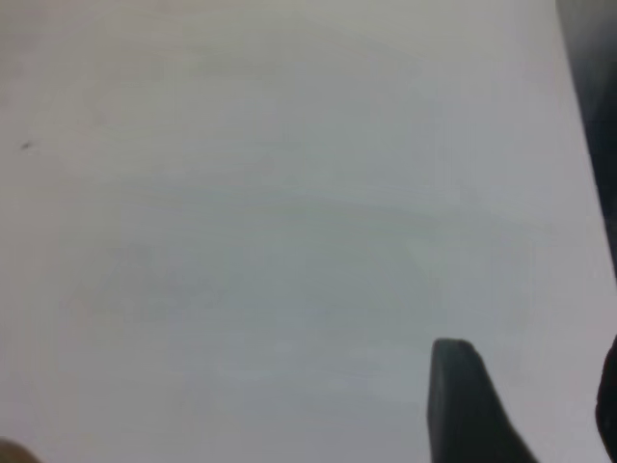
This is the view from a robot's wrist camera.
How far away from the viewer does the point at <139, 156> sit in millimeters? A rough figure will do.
526 mm

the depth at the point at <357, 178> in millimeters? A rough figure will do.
526 mm

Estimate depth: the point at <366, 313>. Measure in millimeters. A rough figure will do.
461 mm

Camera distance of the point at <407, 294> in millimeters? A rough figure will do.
471 mm

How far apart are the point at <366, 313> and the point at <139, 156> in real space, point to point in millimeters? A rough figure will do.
245 mm

